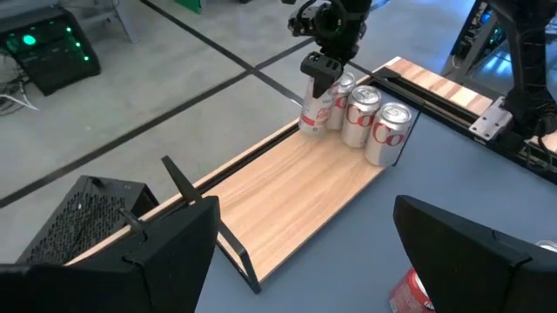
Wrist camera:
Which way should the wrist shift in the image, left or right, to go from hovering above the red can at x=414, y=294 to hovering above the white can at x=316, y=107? left
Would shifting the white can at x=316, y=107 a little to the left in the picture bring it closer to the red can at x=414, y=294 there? no
